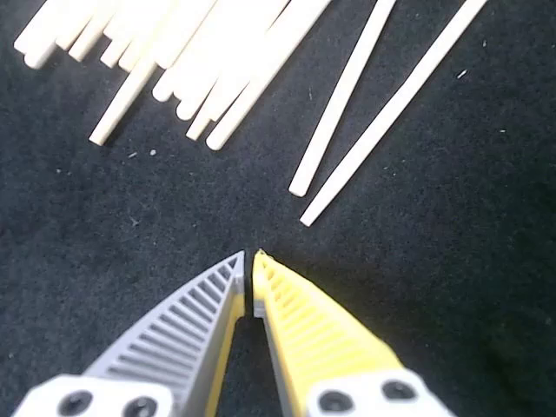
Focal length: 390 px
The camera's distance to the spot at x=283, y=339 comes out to 0.096 meters.
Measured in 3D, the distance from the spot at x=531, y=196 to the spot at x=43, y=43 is 0.180 meters.
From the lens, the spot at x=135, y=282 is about 0.133 meters away.
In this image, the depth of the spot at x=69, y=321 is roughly 0.133 meters.
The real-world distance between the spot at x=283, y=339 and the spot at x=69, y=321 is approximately 0.080 meters.
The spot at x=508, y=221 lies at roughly 0.132 meters from the camera.
